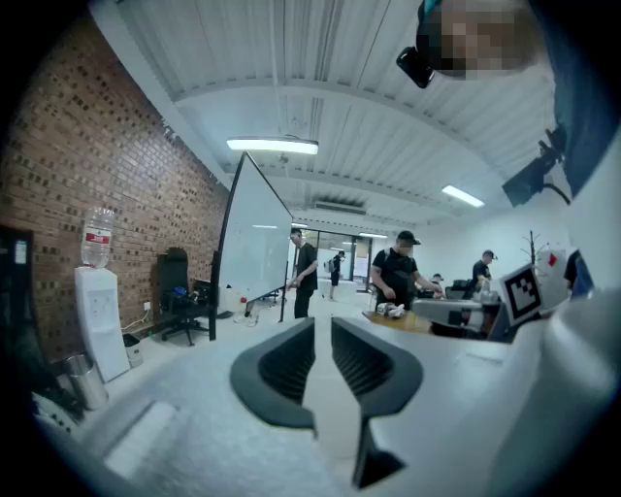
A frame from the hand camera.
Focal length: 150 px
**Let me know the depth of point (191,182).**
1.447 m

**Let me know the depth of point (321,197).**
3.094 m

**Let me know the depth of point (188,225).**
1.549 m

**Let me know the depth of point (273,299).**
3.050 m

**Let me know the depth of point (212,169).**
1.757 m

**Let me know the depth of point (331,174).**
2.270 m

